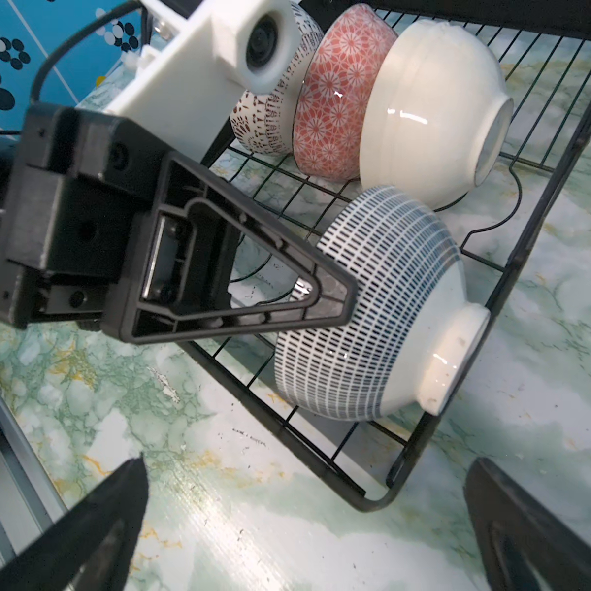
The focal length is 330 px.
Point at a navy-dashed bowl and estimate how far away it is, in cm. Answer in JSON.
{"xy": [378, 316], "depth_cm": 13.0}
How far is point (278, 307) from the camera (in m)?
0.123
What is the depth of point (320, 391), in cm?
14.1
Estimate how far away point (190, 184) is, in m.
0.126
